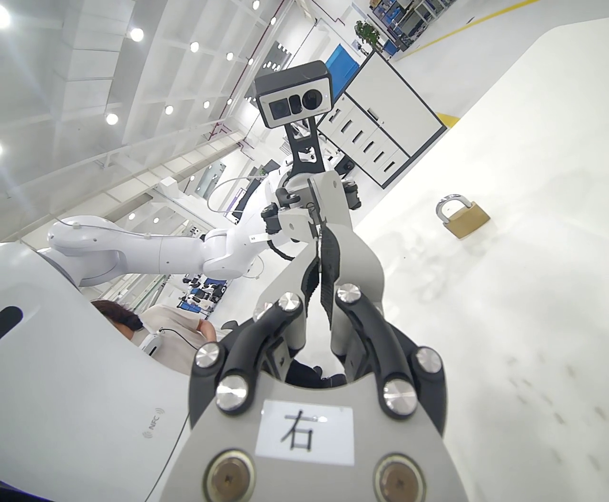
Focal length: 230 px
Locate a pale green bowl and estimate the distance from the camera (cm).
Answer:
No pale green bowl in view.
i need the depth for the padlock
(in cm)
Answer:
26.4
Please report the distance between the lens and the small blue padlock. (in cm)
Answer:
No small blue padlock in view.
